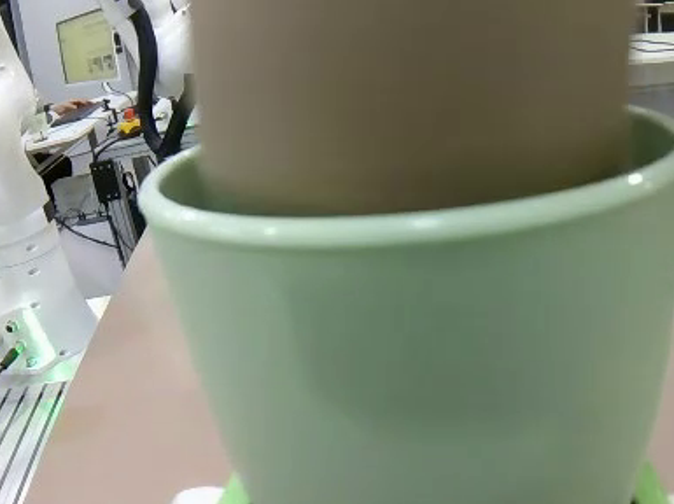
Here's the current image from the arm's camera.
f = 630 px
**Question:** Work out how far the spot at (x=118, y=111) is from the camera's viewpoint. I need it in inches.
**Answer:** 106.5

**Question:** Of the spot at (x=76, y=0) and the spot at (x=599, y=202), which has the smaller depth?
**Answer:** spot at (x=599, y=202)

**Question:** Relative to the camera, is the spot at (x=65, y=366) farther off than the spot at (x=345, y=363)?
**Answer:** yes

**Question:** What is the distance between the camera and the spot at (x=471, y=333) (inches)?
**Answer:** 2.4

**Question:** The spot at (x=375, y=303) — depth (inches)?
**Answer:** 2.4

